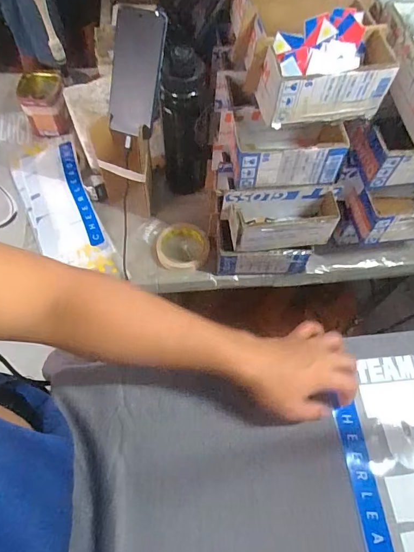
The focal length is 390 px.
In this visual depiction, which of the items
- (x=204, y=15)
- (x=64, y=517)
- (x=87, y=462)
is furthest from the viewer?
(x=204, y=15)

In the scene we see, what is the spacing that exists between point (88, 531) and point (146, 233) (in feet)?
1.599

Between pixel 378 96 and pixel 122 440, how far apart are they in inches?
21.46

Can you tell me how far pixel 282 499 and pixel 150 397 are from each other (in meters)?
0.186

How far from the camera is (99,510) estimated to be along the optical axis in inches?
16.50

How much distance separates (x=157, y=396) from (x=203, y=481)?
0.355 feet

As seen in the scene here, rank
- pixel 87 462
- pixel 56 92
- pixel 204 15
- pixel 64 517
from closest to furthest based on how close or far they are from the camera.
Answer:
pixel 64 517
pixel 87 462
pixel 204 15
pixel 56 92

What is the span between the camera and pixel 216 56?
0.658 m

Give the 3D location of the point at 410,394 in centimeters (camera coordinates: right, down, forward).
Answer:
(25.2, 14.8, 48.6)

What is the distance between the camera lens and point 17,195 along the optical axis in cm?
79.0

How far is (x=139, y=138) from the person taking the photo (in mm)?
616

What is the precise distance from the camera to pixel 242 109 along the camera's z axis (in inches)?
22.62

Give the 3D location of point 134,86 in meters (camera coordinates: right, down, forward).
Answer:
(-0.201, -0.524, 1.081)

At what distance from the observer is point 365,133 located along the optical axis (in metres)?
0.609

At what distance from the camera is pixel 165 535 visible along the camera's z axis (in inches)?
16.05

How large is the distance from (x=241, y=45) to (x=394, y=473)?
1.994 ft

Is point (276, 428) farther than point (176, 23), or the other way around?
point (176, 23)

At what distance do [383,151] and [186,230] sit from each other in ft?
1.147

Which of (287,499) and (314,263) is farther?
(314,263)

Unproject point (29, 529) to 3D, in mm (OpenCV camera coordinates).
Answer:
(-141, 202, 302)

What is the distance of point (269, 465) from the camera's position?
0.440 m

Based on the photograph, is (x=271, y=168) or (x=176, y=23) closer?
(x=271, y=168)

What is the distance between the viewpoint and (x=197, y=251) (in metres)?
0.709
